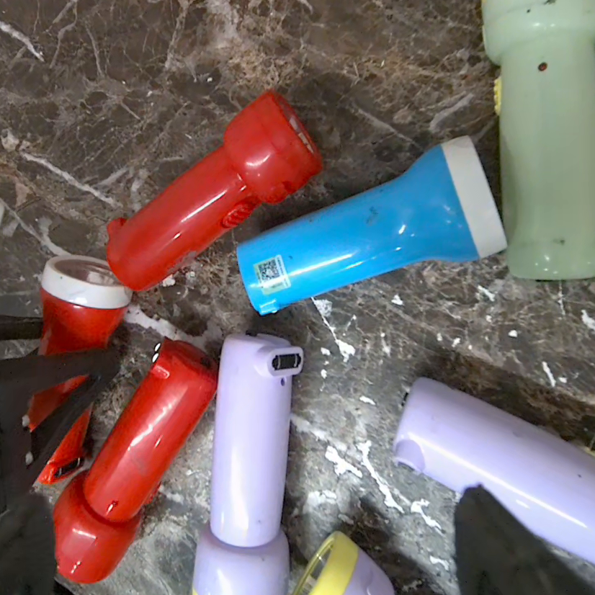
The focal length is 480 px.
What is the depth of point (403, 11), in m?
0.24
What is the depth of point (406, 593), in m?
0.23
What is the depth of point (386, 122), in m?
0.24
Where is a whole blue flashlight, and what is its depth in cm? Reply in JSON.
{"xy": [369, 227], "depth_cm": 20.8}
